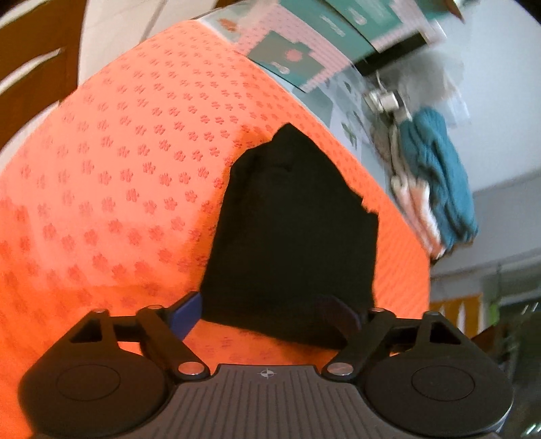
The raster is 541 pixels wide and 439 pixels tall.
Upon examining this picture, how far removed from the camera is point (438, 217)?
0.528 m

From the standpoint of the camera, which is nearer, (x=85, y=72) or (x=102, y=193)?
(x=102, y=193)

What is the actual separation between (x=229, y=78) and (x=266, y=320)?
29.2 centimetres

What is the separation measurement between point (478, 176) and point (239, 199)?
1552mm

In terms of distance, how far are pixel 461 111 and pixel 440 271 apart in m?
0.971

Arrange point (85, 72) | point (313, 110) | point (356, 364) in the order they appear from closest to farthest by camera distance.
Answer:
point (356, 364), point (313, 110), point (85, 72)

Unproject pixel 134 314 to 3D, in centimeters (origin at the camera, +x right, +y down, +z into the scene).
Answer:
(-9.8, 5.8, 16.5)

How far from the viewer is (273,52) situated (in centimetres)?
31.0

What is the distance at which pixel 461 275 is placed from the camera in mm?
1086

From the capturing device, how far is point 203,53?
0.863 ft

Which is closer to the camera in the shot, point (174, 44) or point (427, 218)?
point (174, 44)

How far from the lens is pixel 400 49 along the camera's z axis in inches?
22.20

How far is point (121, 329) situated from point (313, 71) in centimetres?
42.7

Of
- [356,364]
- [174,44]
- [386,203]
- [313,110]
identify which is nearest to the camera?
[356,364]

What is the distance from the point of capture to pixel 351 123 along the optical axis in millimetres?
497

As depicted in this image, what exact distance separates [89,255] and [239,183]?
15.2 centimetres

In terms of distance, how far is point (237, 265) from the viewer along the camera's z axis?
0.681 feet

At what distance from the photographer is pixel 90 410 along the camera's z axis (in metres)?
0.038

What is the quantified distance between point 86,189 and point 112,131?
0.060m

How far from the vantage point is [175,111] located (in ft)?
0.732

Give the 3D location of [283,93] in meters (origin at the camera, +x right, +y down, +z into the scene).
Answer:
(0.026, -0.222, 0.351)

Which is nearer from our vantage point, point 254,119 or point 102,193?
point 102,193

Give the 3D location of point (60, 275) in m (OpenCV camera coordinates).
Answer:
(-0.145, 0.028, 0.134)
